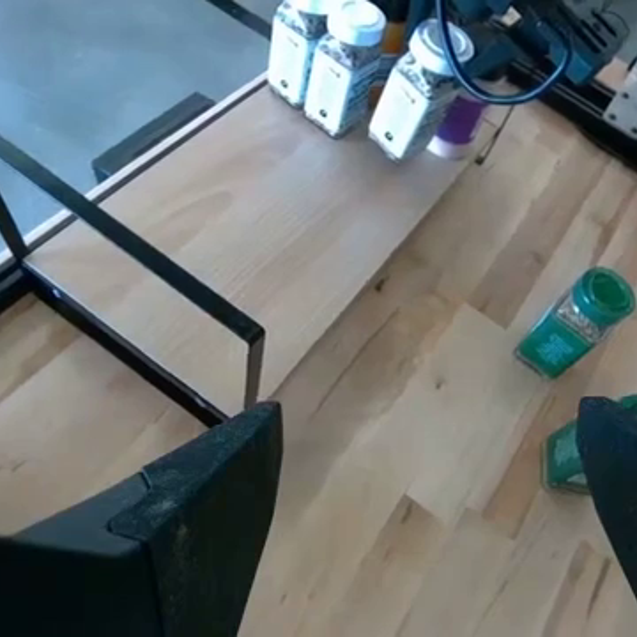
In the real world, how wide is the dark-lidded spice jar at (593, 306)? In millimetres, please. Best guess: 41 mm.
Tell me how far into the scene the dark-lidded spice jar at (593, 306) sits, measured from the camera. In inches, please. 16 in or so.
